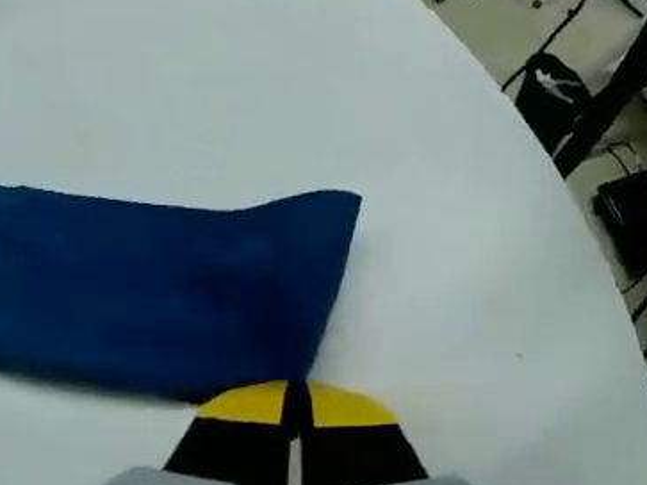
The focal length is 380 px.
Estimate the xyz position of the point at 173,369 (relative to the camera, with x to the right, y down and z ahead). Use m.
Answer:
(-0.054, 0.048, 0.125)

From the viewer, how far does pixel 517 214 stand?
18.3cm

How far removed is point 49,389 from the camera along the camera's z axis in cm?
12.5

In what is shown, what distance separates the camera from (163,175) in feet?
0.59

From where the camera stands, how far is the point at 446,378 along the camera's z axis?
0.473 feet

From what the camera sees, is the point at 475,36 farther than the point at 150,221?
Yes

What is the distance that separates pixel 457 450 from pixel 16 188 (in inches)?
10.25

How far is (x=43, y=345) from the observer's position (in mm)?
122

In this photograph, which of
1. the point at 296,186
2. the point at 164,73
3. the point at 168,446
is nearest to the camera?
the point at 168,446

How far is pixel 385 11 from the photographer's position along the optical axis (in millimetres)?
266

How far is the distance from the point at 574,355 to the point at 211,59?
10.97 inches

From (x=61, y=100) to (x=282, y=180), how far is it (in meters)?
0.18

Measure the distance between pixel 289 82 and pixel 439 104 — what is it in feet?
0.31

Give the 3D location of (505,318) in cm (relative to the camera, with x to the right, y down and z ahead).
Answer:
(8.4, 3.6, 15.7)

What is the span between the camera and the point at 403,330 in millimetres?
153

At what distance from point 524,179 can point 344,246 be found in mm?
121

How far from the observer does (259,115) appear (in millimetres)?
202

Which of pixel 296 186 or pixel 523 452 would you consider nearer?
pixel 523 452

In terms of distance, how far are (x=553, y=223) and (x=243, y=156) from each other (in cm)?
17.4

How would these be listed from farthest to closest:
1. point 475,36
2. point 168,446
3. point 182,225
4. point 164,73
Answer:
point 475,36, point 164,73, point 182,225, point 168,446

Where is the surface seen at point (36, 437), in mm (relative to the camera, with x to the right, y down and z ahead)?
(-123, 91, 114)

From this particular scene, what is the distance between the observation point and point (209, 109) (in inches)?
7.96
